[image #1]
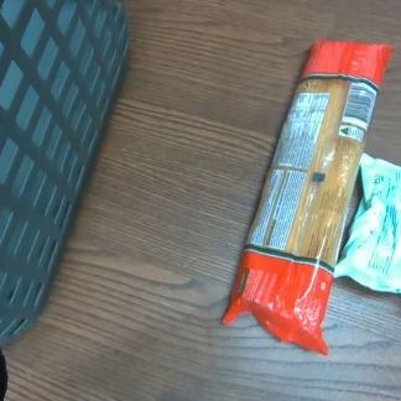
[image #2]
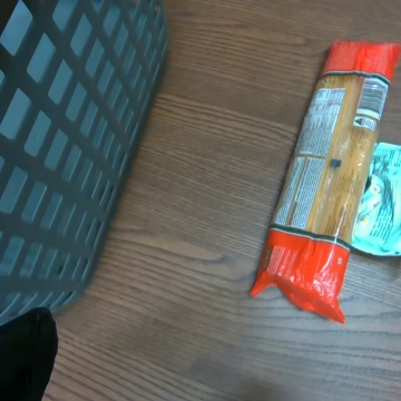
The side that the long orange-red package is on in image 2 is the right.
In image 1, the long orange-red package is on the right.
